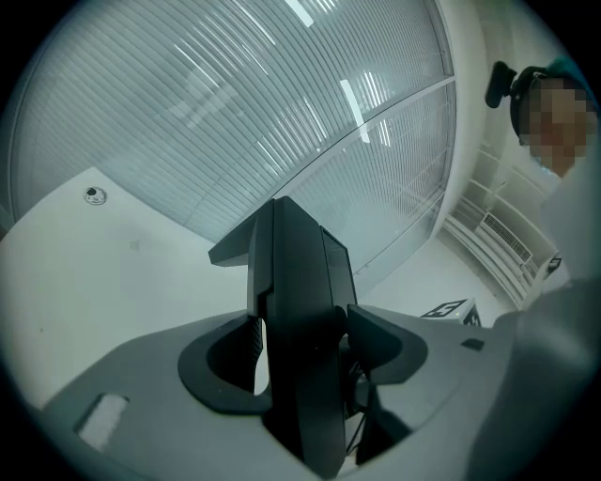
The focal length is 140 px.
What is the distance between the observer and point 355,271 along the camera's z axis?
1.306 meters

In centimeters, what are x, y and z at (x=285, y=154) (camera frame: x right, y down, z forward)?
(-5.6, -28.5, 43.0)

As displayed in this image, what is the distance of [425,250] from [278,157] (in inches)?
106.14

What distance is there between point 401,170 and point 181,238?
108.7 cm

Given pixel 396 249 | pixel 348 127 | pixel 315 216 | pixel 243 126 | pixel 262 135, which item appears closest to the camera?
pixel 243 126

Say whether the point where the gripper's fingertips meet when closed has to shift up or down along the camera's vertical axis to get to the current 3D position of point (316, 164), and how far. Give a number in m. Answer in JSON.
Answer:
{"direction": "up", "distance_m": 0.310}

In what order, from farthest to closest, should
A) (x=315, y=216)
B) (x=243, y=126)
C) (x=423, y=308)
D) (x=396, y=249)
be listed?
(x=423, y=308), (x=396, y=249), (x=315, y=216), (x=243, y=126)

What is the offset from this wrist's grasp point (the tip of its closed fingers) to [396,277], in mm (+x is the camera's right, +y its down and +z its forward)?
(1506, 553, 1865)

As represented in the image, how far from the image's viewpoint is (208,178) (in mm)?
376

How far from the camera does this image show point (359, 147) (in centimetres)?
50.1

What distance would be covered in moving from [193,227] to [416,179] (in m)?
1.311

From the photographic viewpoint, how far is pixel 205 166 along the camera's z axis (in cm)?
35.1

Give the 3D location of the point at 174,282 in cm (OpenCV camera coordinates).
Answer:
(-31.5, 10.5, 27.2)

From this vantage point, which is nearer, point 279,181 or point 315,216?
point 279,181

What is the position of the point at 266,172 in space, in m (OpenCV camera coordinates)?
(-0.120, -0.229, 0.446)

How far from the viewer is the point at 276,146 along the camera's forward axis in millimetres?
401

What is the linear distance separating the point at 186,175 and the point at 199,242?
0.224 meters

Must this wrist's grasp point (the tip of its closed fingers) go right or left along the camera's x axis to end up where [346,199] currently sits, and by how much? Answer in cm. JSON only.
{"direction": "right", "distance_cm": 21.6}

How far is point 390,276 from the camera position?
6.615 feet

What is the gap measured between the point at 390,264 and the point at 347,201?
1476 mm

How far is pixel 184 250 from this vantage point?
353 millimetres

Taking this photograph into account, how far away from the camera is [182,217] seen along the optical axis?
0.411 meters

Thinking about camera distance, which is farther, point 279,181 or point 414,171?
point 414,171

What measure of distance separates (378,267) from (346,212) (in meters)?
1.136

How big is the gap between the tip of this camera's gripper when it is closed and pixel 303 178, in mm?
445

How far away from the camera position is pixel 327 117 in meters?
0.389
